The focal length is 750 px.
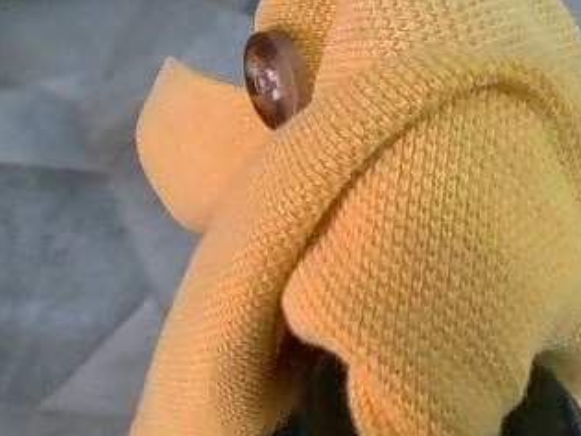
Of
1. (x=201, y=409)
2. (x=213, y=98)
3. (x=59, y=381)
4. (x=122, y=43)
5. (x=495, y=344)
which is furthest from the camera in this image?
(x=122, y=43)

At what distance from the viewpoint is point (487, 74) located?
0.070 metres

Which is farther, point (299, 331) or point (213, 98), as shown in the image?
point (213, 98)

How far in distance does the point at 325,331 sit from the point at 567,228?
28mm

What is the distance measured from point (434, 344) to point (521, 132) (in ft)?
0.078

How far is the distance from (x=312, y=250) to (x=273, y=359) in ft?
0.054

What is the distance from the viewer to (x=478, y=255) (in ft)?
0.216

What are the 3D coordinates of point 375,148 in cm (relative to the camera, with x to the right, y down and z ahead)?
(0.8, -0.6, 6.8)

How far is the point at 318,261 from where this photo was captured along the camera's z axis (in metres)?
0.069

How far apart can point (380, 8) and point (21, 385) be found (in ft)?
2.830

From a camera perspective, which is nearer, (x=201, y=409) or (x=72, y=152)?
(x=201, y=409)

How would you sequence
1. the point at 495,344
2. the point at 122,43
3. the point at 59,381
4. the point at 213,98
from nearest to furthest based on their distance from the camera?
the point at 495,344, the point at 213,98, the point at 59,381, the point at 122,43

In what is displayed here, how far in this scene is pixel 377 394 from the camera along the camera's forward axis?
0.062m

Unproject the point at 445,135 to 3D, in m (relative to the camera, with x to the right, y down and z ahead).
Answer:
(0.014, -0.007, 0.068)

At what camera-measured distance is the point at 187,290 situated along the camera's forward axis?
0.098m

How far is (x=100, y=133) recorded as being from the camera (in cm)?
101.5

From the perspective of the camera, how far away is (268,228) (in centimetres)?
7.3

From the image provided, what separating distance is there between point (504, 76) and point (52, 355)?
2.841 ft

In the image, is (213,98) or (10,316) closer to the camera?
(213,98)

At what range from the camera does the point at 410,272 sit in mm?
64

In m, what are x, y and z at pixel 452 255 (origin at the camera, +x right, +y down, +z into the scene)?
(0.014, 0.003, 0.065)

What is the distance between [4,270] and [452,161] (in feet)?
3.070

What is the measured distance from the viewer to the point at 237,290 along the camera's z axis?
0.254 ft
